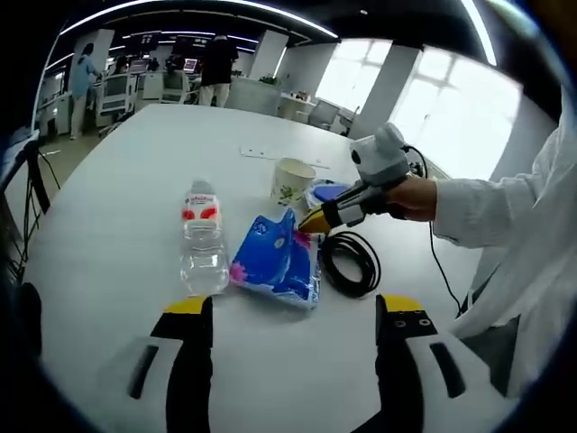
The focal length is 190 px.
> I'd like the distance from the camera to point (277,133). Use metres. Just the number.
0.709
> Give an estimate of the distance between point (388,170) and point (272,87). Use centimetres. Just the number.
162.5
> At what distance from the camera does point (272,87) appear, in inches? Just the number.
55.5
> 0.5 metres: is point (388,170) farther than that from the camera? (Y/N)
N
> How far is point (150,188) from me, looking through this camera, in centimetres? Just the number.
26.3
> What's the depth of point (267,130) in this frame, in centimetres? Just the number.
70.7
